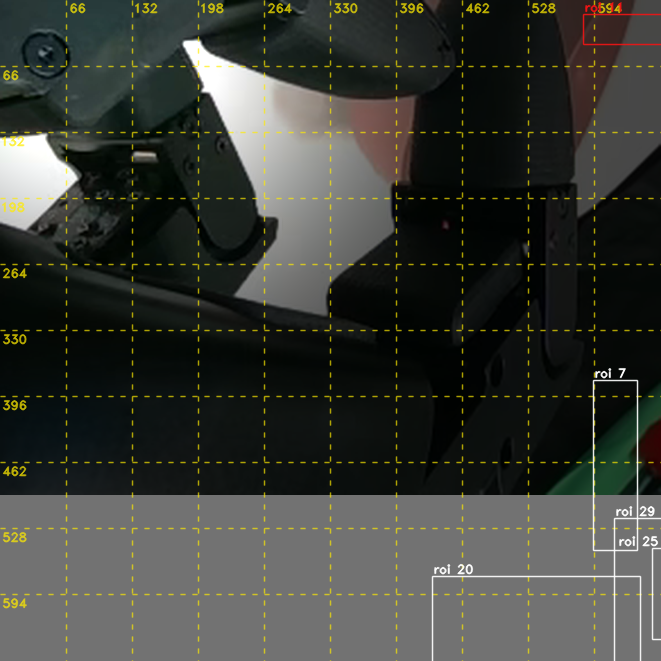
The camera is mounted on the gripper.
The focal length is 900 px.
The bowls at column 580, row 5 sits 293 millimetres from the camera.
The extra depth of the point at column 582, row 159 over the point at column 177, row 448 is 544 millimetres.
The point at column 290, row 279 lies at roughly 423 millimetres from the camera.
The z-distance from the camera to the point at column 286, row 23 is 92 millimetres.
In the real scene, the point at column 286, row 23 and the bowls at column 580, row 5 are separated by 228 millimetres, point to point.
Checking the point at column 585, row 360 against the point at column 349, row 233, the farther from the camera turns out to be the point at column 585, row 360.
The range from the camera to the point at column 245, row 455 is 75 millimetres.
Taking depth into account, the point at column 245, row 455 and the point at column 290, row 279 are 349 millimetres apart.
